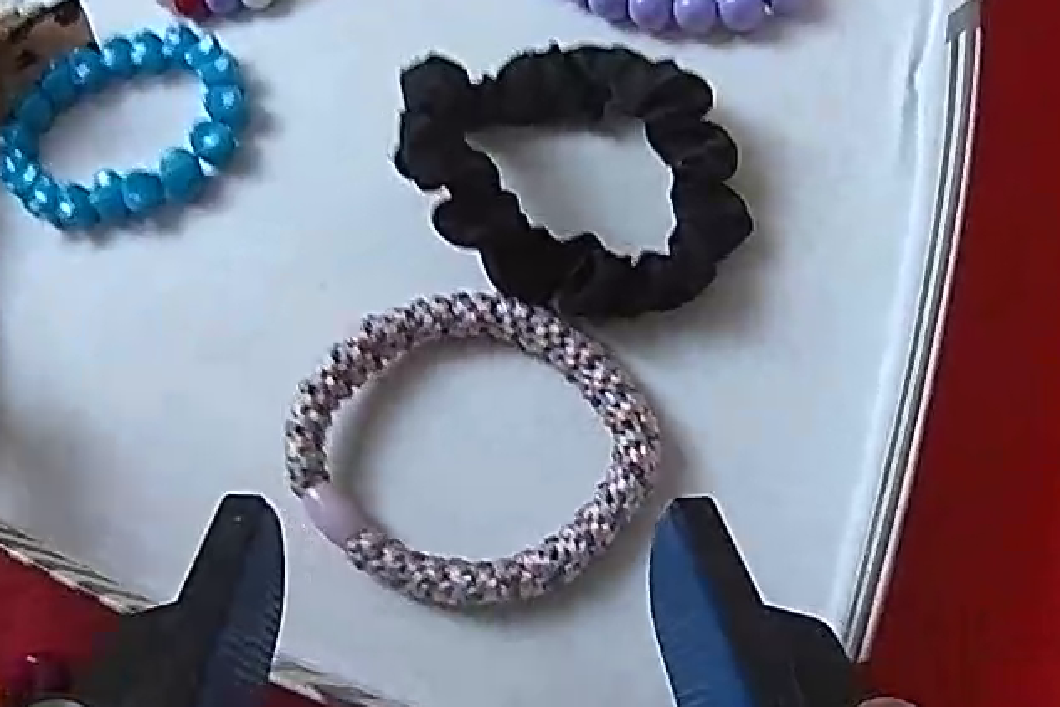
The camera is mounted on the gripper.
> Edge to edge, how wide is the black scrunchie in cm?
5.3
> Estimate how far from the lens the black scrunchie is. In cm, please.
19.4
